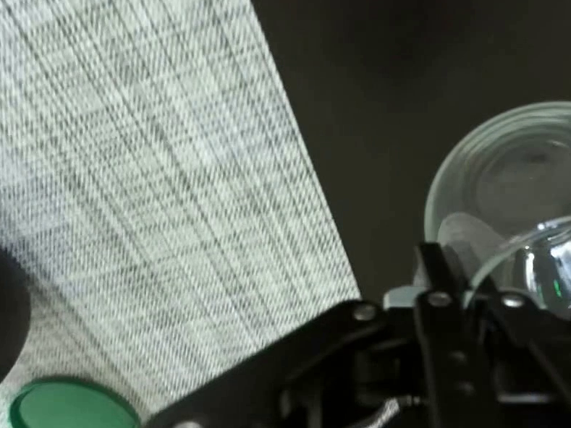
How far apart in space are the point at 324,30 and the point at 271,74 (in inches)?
1.26

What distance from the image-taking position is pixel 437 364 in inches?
3.63

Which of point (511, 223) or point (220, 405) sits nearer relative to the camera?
point (220, 405)

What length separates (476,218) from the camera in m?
0.196

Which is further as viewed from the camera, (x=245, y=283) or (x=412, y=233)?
(x=245, y=283)

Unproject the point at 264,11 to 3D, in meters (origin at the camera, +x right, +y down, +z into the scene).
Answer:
(-0.009, -0.088, 0.235)

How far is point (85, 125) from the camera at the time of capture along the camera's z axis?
27.4 cm

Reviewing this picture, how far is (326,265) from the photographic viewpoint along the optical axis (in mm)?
296

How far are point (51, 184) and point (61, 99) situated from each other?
0.161ft

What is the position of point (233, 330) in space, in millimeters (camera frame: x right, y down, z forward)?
(-31, 71, 328)

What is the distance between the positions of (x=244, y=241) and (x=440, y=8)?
15.5 centimetres

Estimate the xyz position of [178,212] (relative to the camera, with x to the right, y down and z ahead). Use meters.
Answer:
(-0.056, 0.000, 0.292)

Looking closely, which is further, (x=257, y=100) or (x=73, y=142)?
(x=73, y=142)

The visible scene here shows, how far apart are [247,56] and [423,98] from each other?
0.083 metres

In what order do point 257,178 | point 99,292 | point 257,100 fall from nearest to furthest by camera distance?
1. point 257,100
2. point 257,178
3. point 99,292

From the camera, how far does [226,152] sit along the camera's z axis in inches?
10.65

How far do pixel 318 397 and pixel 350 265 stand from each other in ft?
0.627

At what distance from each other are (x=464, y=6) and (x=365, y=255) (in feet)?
0.442

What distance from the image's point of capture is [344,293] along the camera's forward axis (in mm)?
303

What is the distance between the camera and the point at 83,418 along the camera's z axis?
381 millimetres

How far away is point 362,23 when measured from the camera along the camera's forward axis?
231 millimetres

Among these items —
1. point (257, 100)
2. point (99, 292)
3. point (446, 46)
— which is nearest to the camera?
point (446, 46)

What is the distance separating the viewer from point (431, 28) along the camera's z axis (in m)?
0.227
